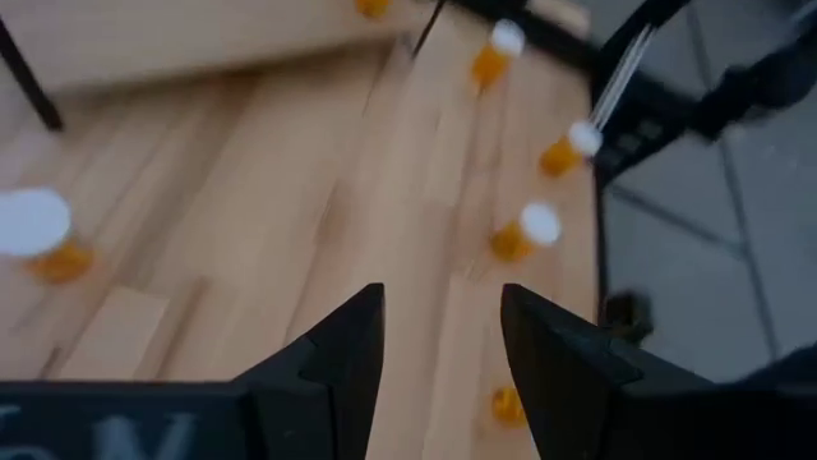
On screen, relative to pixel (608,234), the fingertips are lower.
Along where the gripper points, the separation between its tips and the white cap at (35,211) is 14.7 centimeters.
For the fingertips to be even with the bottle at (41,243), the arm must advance 13.5 centimeters.
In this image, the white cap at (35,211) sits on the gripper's left.
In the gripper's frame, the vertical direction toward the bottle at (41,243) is down.
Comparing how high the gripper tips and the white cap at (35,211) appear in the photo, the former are lower.
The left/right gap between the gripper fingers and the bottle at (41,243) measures 23.6 centimeters to the left.
